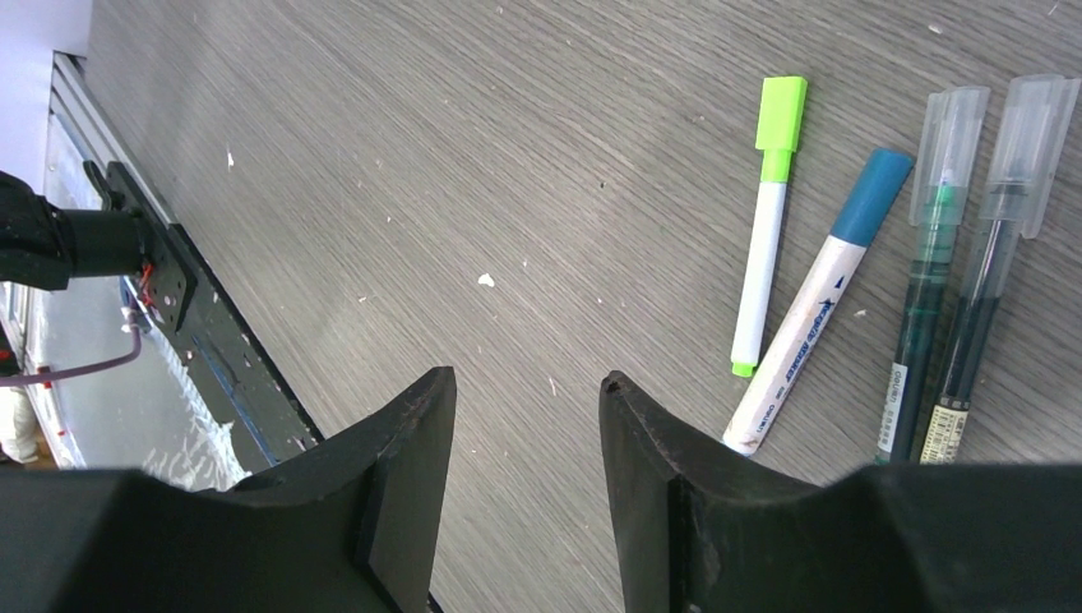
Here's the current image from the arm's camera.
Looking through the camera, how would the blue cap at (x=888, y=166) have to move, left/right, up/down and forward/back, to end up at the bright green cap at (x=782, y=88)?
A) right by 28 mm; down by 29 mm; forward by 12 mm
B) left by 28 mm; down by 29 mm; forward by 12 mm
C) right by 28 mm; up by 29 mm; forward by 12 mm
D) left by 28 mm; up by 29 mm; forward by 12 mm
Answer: D)
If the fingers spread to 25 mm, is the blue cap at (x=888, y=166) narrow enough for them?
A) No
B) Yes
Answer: B)
